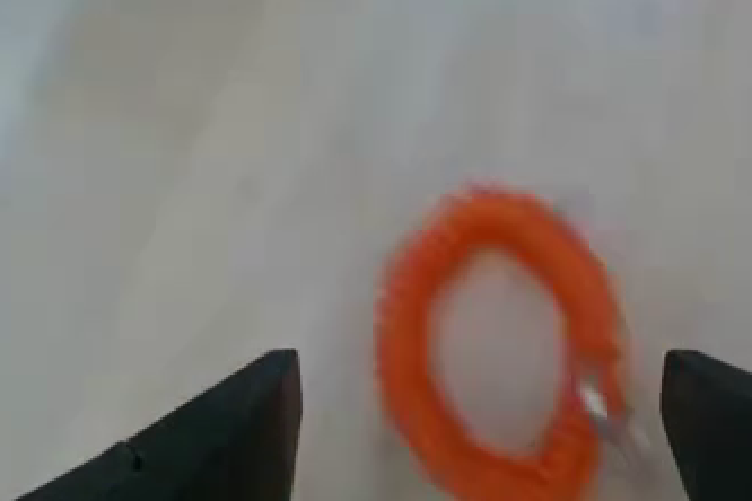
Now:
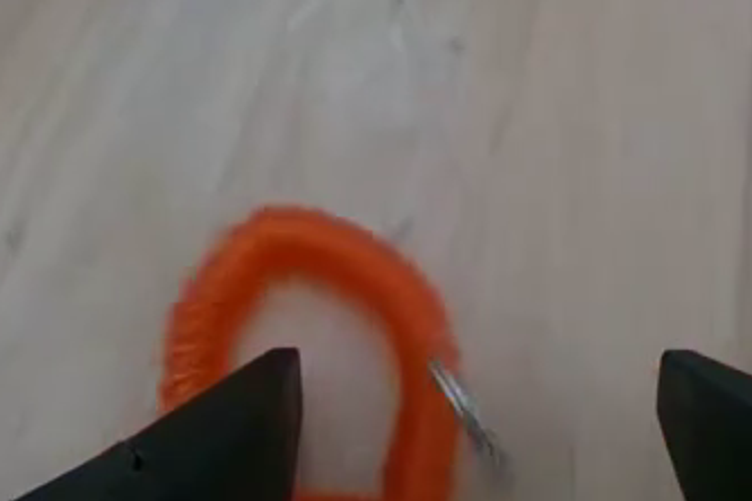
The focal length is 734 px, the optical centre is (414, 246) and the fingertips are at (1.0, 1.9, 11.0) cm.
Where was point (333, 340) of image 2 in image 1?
[519, 310]
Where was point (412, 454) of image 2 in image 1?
[564, 433]
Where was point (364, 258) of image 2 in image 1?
[547, 245]
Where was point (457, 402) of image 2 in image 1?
[589, 405]
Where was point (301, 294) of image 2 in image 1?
[496, 265]
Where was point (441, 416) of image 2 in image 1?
[581, 409]
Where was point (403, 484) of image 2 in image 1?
[554, 458]
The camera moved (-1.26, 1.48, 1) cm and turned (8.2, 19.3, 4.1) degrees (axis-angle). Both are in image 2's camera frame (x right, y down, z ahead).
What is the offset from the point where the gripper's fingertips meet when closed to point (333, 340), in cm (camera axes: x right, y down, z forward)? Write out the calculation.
Match in image 1: (519, 310)
Lens distortion: small
Without the rotation = (519, 310) rotated by (-8.2, -19.3, -4.1) degrees = (277, 421)
Parallax in y = 421 - 340 = 81 px
Pixels from centre = 421 - 246 = 175 px
Depth = (focal length * move down - pixels from centre * move ahead) / parallax = (734 * 1.48 - 175 * 1) / 81 = (1086.32 - 175) / 81 = 911.32 / 81 = 11.3 cm
Right of the camera = (x - centre x) * depth / focal length = (333 - 414) * 11.3 / 734 = -1.2 cm
Down from the camera = (y - centre y) * depth / focal length = (340 - 246) * 11.3 / 734 = 1.4 cm
From the fingertips = (right, down, depth) - fingertips = (-1.2, 1.4, 11.3) - (1.0, 1.9, 11.0) = (-2.2, -0.5, 0.3) cm
If I closed now, would that point be between the fingertips? maybe
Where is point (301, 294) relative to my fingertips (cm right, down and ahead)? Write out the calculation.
Match in image 1: (496, 265)
Lens distortion: small
Without the rotation = (496, 265) rotated by (-8.2, -19.3, -4.1) degrees = (250, 377)
Parallax in y = 377 - 294 = 83 px
Pixels from centre = 377 - 246 = 131 px
Depth = (focal length * move down - pixels from centre * move ahead) / parallax = (734 * 1.48 - 131 * 1) / 83 = (1086.32 - 131) / 83 = 955.32 / 83 = 11.5 cm
Right of the camera = (x - centre x) * depth / focal length = (301 - 414) * 11.5 / 734 = -1.8 cm
Down from the camera = (y - centre y) * depth / focal length = (294 - 246) * 11.5 / 734 = 0.8 cm
From the fingertips = (right, down, depth) - fingertips = (-1.8, 0.8, 11.5) - (1.0, 1.9, 11.0) = (-2.8, -1.1, 0.5) cm
If I closed now, would that point be between the fingertips? maybe
